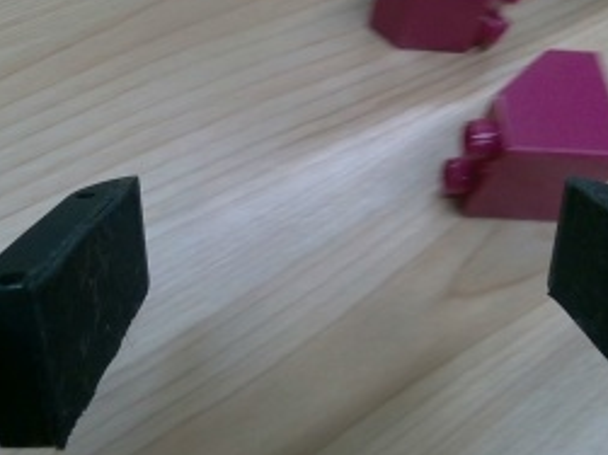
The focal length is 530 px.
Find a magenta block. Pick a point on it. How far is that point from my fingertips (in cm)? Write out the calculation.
Where the fingertips would meet: pixel (343, 212), depth ≈ 11.4 cm
Magenta block: pixel (548, 136), depth ≈ 11.4 cm
Ahead = object depth - fingertip depth = 11.4 - 11.4 = 0.0 cm
Right of the fingertips ≈ 4.5 cm
Down from the fingertips ≈ -1.6 cm
Straight-line distance = √(ahead² + right² + down²) = √(0.0² + 4.5² + (-1.6)²) = 4.8 cm
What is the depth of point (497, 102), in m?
0.119
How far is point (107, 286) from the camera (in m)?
0.074
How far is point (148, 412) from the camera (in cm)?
10.9
